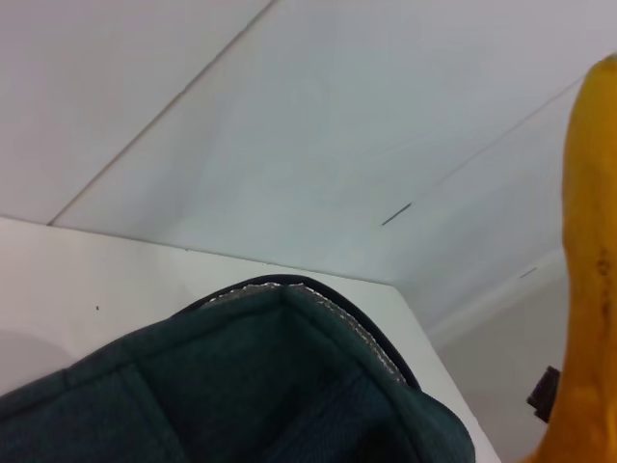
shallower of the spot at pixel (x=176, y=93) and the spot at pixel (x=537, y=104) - the spot at pixel (x=176, y=93)
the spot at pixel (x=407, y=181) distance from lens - 61.6 centimeters
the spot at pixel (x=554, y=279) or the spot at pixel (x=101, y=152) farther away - the spot at pixel (x=554, y=279)
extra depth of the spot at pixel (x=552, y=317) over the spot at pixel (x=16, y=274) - 105.5 centimeters
